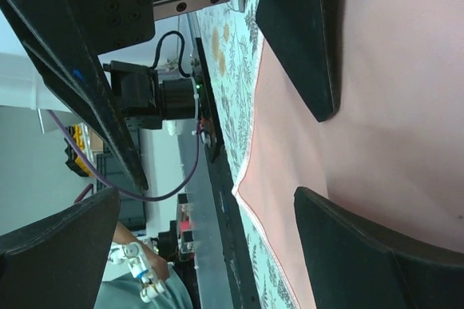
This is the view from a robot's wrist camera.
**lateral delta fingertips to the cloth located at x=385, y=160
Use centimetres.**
7.0 centimetres right

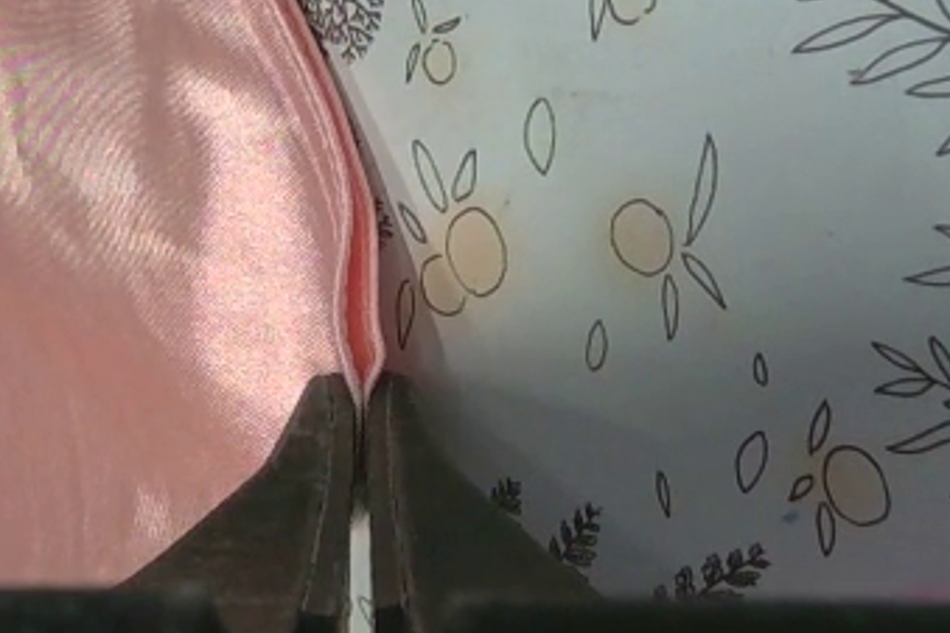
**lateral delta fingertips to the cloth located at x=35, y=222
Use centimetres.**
6.2 centimetres left

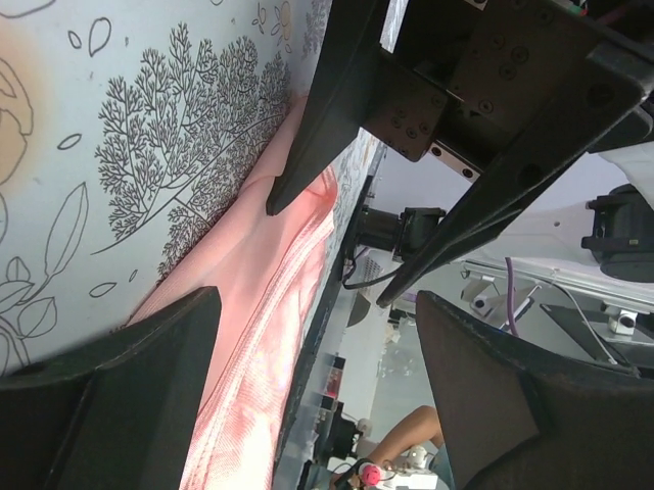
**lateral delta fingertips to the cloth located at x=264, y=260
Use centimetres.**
2.7 centimetres left

